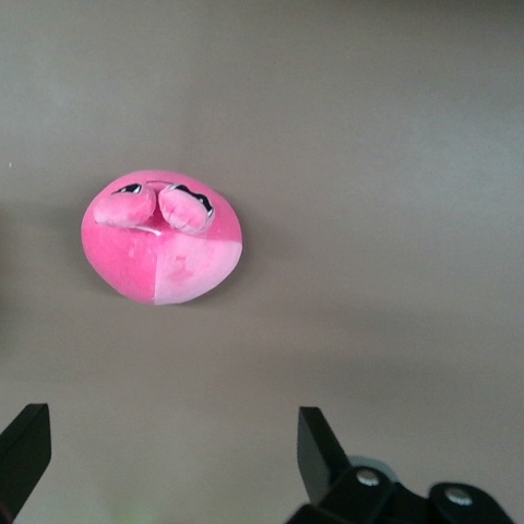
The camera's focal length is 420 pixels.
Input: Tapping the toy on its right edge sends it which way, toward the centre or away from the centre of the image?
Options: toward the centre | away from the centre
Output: away from the centre
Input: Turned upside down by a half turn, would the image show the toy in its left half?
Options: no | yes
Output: no
